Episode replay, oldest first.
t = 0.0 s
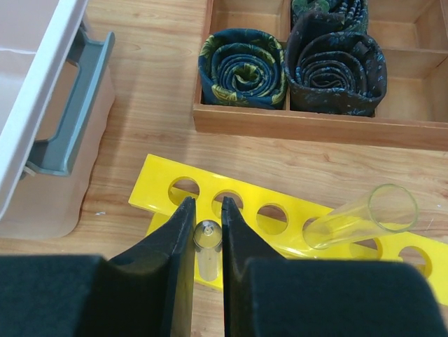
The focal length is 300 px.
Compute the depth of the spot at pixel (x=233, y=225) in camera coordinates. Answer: 10.4 cm
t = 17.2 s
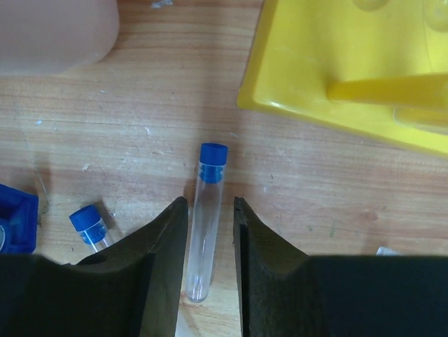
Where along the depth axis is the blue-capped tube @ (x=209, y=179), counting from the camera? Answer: 14.4 cm
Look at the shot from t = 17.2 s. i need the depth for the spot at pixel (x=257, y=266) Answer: 6.8 cm
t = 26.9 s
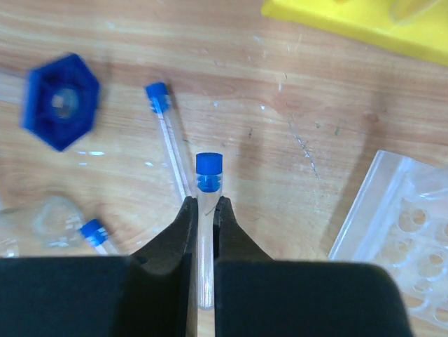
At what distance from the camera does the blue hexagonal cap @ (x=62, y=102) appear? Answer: 17.2 cm
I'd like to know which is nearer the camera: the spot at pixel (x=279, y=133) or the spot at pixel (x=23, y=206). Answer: The spot at pixel (x=279, y=133)
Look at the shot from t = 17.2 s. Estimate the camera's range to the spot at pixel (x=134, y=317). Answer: 6.2 cm
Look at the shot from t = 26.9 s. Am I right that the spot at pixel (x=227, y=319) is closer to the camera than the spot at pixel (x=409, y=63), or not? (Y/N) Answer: Y
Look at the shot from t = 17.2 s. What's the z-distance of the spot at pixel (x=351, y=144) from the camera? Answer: 14.7 cm
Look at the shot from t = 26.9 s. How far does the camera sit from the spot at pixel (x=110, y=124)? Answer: 20.0 cm
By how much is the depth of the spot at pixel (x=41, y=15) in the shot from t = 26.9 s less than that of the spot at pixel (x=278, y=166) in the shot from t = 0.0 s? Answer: 11.8 cm
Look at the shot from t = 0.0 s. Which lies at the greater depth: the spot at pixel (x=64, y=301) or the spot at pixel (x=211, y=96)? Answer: The spot at pixel (x=211, y=96)
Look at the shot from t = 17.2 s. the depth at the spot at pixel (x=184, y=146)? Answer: 14.7 cm
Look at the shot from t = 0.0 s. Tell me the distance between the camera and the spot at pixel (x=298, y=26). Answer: 25.4 cm
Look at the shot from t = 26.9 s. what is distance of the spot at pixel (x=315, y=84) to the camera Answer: 17.8 cm
